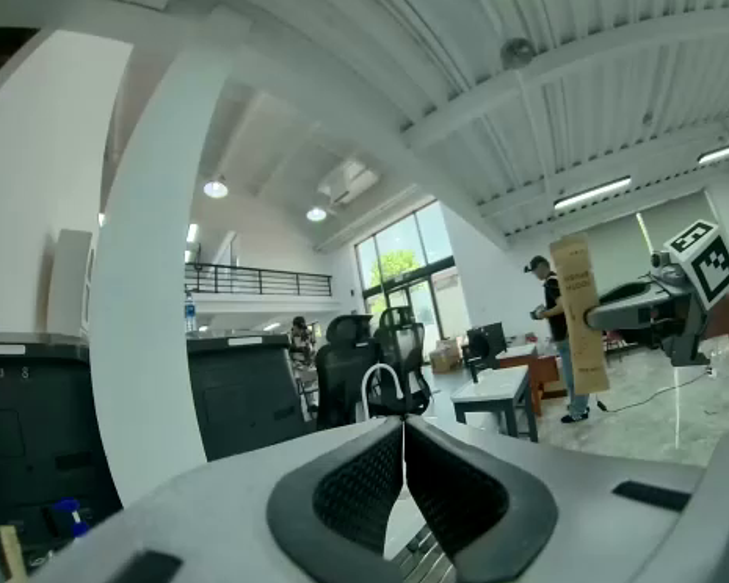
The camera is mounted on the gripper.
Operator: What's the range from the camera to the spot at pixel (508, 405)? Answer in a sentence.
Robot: The camera is 1.15m from the spot at pixel (508, 405).
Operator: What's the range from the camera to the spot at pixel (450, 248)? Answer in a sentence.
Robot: The camera is 5.64m from the spot at pixel (450, 248).
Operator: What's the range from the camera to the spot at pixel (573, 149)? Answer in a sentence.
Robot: The camera is 2.02m from the spot at pixel (573, 149).
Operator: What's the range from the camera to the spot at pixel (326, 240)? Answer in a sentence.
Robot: The camera is 7.37m from the spot at pixel (326, 240).
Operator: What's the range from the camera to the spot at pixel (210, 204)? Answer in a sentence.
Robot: The camera is 5.58m from the spot at pixel (210, 204).
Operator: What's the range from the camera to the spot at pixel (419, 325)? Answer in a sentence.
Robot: The camera is 1.89m from the spot at pixel (419, 325).
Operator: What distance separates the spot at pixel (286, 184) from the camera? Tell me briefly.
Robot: 6.22m.
